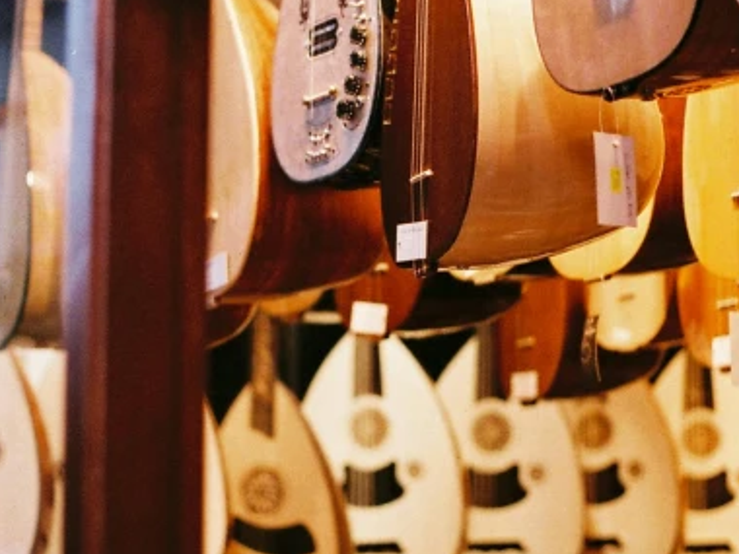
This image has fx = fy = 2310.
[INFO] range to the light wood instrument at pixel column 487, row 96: 7.9 ft.
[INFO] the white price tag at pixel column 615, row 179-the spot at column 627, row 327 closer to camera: The white price tag at pixel column 615, row 179.
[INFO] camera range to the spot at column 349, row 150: 8.4 ft.
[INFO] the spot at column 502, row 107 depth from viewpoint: 7.9 ft.
